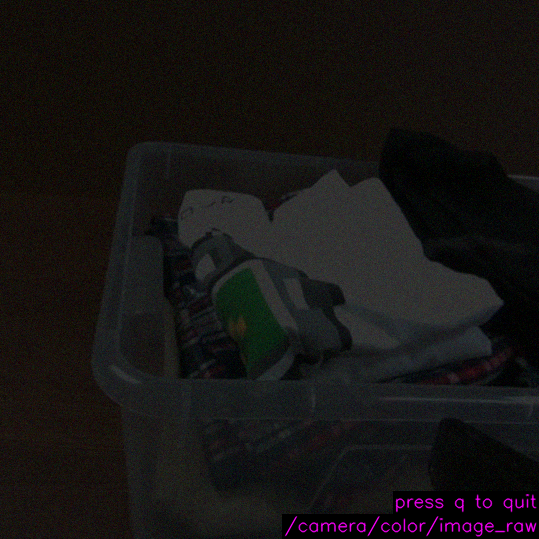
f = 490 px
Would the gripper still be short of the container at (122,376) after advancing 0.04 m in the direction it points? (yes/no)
yes
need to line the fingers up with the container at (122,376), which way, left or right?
left
